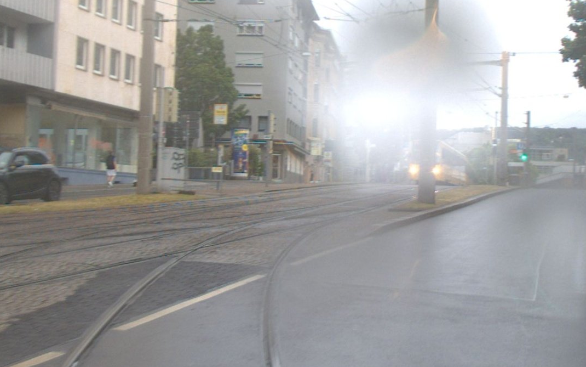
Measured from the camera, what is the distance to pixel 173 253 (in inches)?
517

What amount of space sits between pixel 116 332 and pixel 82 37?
36.7 m

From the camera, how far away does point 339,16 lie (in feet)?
89.7

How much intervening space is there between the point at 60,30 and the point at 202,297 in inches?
1323

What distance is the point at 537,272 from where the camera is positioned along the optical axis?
1221 cm

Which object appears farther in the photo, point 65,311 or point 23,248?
point 23,248

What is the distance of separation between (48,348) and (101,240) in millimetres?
8108

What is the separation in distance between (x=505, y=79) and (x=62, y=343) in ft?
159

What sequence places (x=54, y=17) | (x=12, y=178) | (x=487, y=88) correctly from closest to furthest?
(x=12, y=178)
(x=54, y=17)
(x=487, y=88)

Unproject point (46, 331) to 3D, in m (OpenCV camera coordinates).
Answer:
(-2.03, 1.15, 7.40)

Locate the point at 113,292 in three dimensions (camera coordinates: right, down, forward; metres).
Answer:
(-1.95, 1.12, 9.68)

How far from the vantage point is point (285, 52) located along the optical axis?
256 ft

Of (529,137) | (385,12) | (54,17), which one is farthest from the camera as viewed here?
(529,137)

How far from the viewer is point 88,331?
7.56 metres

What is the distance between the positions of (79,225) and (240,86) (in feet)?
201

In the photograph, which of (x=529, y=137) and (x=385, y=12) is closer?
(x=385, y=12)

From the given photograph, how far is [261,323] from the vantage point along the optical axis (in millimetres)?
8022

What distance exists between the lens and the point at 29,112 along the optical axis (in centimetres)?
4045

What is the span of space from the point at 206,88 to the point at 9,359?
218 feet

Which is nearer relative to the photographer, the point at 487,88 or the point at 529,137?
the point at 487,88

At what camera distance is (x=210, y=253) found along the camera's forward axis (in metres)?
13.1

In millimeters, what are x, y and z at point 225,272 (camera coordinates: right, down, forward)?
(-823, 1039, 10985)

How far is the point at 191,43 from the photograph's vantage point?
240 ft
